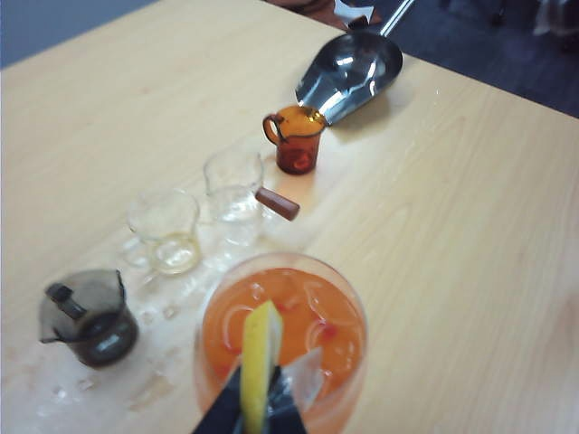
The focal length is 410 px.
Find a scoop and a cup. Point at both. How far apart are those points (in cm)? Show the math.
Scoop: at (355, 67), depth ≈ 61.1 cm
Cup: at (294, 128), depth ≈ 47.0 cm
Offset in the image plane ≈ 15.1 cm
Depth offset = 61.1 − 47.0 = 14.1 cm
Straight-line distance = √(offset in the image plane² + depth offset²) = √(15.1² + 14.1²) = 20.7 cm
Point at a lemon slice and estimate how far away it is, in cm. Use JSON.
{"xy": [264, 325], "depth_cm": 9.7}
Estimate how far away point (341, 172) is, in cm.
50.0
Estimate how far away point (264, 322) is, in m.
0.098
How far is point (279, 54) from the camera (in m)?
0.668
